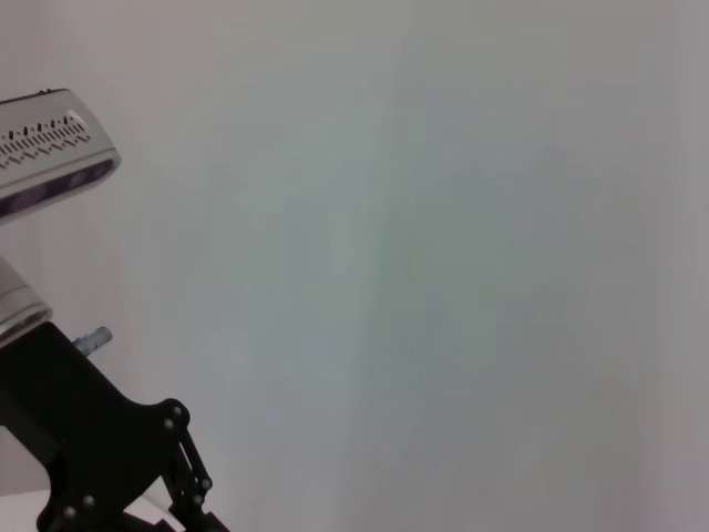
pixel (156, 298) z-depth (inches) = 30.3
extra depth of pixel (350, 349) over pixel (591, 27) (inches) = 5.6
pixel (136, 150) or pixel (245, 451) farther away = pixel (136, 150)
point-to-point distance pixel (136, 150)–pixel (279, 397) (inches) = 13.9
pixel (279, 397) camera distance (inches) = 24.9
